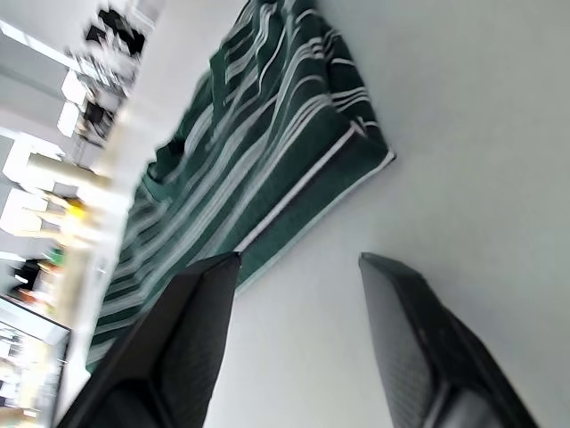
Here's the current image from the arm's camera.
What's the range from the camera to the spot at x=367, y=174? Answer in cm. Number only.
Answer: 10.7
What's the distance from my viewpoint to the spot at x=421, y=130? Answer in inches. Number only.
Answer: 3.9
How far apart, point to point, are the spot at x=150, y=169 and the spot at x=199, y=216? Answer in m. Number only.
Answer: 0.140
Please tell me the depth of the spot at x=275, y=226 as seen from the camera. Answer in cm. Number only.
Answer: 13.2
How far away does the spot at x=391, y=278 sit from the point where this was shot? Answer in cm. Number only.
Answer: 7.4
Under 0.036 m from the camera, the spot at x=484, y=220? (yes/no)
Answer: no
